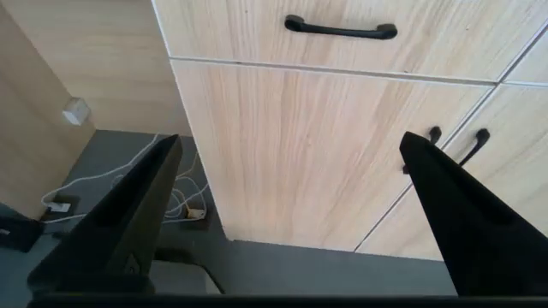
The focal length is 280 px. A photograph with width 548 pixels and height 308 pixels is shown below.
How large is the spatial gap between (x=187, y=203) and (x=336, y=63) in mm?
894

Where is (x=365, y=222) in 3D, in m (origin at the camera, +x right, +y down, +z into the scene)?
(0.282, 0.208, 0.840)

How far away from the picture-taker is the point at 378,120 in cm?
46.5

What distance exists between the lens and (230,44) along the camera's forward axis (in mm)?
361

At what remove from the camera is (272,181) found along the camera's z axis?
0.67 m

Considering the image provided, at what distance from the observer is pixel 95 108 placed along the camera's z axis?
3.948 feet

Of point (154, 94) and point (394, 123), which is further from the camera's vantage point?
point (154, 94)

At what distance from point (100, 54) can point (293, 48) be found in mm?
899

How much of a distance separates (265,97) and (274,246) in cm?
73.1

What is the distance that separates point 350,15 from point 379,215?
0.61 metres

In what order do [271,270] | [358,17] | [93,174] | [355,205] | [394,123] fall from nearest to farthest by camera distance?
[358,17]
[394,123]
[355,205]
[271,270]
[93,174]

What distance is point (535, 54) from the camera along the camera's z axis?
352mm

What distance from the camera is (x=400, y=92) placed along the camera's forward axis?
1.351 ft

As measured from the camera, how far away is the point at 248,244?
103.6cm

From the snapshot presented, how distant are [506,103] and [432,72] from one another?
149 millimetres

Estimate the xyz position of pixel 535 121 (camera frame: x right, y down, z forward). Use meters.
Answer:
(0.435, -0.055, 0.454)

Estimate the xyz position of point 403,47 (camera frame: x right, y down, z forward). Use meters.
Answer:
(0.167, -0.136, 0.351)

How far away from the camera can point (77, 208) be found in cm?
109.1

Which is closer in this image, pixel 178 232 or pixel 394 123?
pixel 394 123

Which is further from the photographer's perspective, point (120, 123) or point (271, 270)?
point (120, 123)

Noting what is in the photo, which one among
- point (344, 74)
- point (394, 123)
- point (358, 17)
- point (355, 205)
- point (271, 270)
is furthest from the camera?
point (271, 270)

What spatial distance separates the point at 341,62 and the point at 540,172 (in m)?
0.54

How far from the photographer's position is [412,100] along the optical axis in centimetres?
42.3
